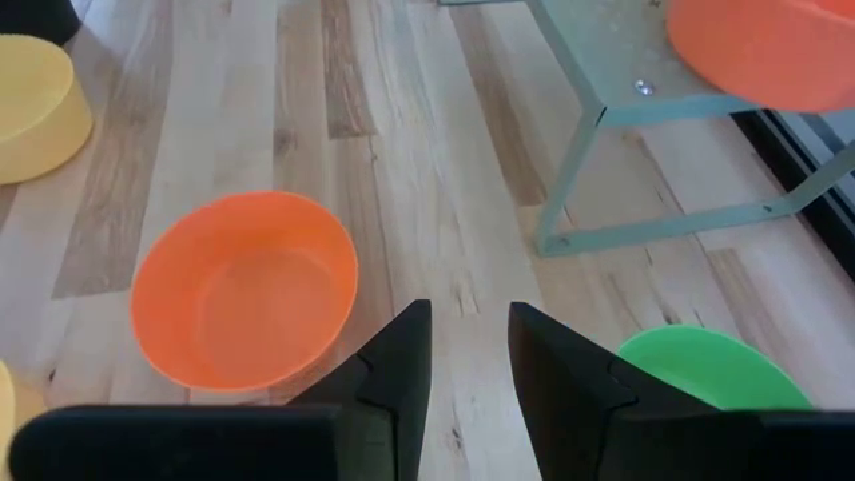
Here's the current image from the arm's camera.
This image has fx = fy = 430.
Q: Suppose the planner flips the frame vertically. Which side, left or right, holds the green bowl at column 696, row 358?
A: Right
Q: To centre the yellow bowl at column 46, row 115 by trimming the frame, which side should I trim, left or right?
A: Right
